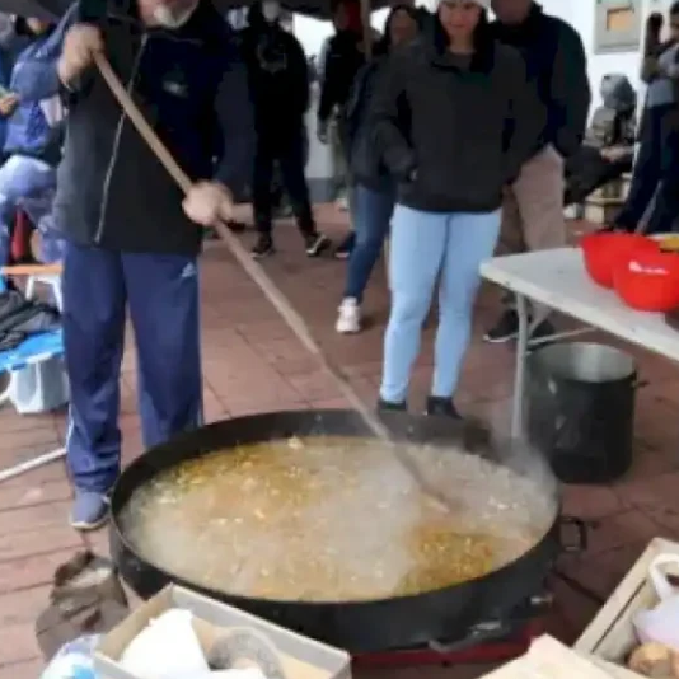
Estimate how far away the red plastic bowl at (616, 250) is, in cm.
279.1
